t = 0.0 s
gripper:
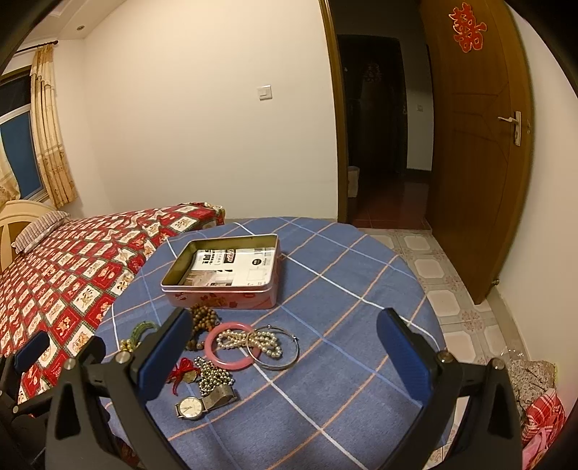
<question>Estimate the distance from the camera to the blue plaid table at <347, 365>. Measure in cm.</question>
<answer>23.2 centimetres</answer>
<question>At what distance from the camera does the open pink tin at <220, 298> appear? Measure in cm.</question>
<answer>33.3 centimetres</answer>
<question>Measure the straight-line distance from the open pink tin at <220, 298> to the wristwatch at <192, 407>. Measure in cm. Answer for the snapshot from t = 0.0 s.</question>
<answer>17.5 centimetres</answer>
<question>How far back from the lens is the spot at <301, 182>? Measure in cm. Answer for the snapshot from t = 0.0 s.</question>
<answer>150.9 centimetres</answer>
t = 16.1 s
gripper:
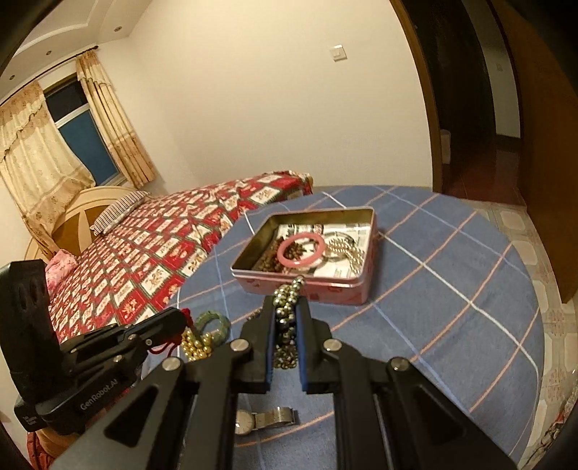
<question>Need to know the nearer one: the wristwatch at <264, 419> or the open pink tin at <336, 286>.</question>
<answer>the wristwatch</answer>
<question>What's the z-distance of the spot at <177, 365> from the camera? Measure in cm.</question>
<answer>6.2 centimetres</answer>
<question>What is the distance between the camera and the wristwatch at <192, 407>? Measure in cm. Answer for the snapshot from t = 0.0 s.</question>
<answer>19.5 centimetres</answer>
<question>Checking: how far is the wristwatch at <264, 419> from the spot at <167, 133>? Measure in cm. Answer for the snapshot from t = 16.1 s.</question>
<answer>264.4 centimetres</answer>
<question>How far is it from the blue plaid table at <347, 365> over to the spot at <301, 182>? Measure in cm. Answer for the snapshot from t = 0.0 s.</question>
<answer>141.0 centimetres</answer>
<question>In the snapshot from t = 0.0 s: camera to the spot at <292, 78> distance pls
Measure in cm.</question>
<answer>111.2 centimetres</answer>
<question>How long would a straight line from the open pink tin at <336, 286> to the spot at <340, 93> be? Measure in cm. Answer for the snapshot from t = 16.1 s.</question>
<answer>133.8 centimetres</answer>
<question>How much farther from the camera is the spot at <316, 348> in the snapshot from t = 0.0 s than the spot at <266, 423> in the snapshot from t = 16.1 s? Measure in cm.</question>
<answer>9.6 centimetres</answer>
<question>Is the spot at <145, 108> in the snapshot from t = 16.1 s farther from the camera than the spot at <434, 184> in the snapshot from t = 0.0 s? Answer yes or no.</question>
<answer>yes</answer>
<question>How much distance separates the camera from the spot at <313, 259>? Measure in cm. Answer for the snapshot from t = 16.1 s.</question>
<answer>32.2 centimetres</answer>
